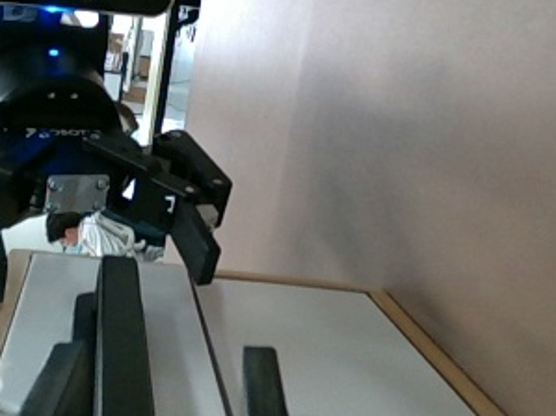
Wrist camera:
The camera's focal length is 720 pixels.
> What's the z-distance of the handle @ 119,363 from the camera?
A) 30.5 centimetres B) 19.1 centimetres
B
> How far into the scene is the spot at pixel 555,8, counting from the camera?
A) 28.9 centimetres B) 13.4 centimetres
A
> Find the depth of the spot at pixel 229,86.
A) 48.2 centimetres B) 94.9 centimetres C) 24.5 centimetres D) 12.4 centimetres
B
> is the spot at pixel 456,205 nearer to camera compared to the spot at pixel 292,125
A) Yes B) No
A
